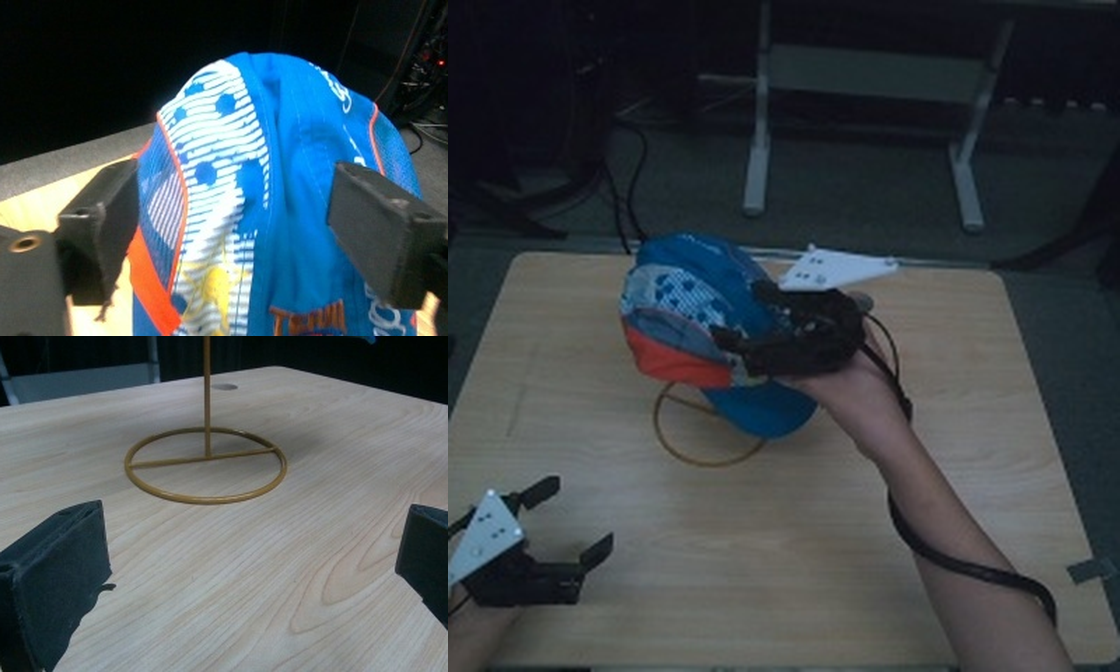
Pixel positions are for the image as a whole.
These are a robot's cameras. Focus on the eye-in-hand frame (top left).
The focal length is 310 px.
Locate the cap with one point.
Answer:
[257,174]

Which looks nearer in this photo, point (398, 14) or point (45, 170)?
point (398, 14)

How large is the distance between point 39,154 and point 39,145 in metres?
0.063

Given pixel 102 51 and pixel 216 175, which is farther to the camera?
pixel 102 51

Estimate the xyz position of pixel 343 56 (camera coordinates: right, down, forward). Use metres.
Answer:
(0.518, -0.484, 1.353)

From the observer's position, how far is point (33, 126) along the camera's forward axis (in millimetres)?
1269

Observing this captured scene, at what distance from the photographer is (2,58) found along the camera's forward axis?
1035mm

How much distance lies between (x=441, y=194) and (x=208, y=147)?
157.6 centimetres

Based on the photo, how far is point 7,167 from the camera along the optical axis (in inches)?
54.50

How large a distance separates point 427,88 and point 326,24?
740 millimetres

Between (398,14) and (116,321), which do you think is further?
(398,14)

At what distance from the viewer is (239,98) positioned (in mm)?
141

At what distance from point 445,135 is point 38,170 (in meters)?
2.125

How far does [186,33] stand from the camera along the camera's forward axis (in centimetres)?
130.8

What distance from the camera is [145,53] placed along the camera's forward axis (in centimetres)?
128.6

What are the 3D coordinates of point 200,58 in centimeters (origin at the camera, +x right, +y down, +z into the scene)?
(-10.9, -51.2, 141.0)

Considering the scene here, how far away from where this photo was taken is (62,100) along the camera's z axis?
1.250 metres

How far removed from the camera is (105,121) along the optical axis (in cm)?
142.3

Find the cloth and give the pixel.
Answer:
[237,194]
